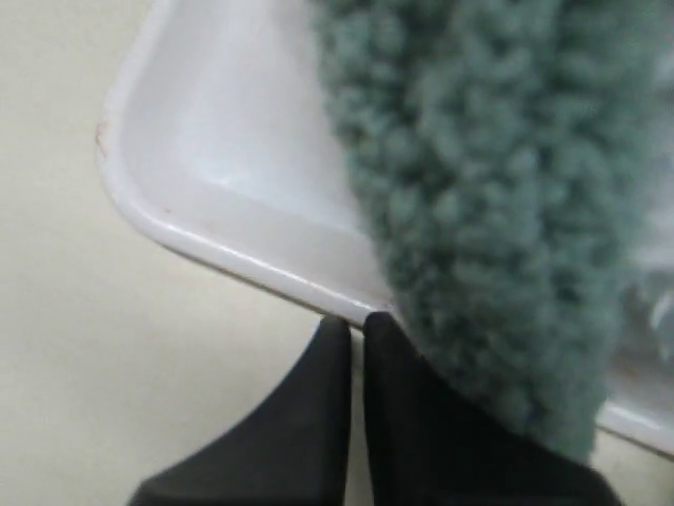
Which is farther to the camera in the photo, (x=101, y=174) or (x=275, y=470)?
(x=101, y=174)

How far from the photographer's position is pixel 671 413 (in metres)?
0.12

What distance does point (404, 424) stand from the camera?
2.79 inches

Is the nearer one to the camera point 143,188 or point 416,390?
point 416,390

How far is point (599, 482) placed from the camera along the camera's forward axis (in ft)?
0.17

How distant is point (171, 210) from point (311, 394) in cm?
8.6

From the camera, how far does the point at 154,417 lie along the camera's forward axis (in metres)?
0.14

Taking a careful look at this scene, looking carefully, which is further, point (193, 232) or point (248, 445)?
point (193, 232)

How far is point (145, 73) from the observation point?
0.512ft

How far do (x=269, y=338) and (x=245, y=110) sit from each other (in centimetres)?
6.7

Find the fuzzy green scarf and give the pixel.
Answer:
(495,211)

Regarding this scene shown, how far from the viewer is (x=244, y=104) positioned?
0.506ft

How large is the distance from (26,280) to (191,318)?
49 millimetres

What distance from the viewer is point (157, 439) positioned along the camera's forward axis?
0.14 meters

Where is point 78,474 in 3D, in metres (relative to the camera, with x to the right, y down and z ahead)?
(-0.066, 0.062, 0.135)

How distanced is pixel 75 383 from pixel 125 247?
3.8 centimetres

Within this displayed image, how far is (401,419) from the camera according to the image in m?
0.07

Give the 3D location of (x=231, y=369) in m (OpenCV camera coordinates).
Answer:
(-0.028, 0.036, 0.138)
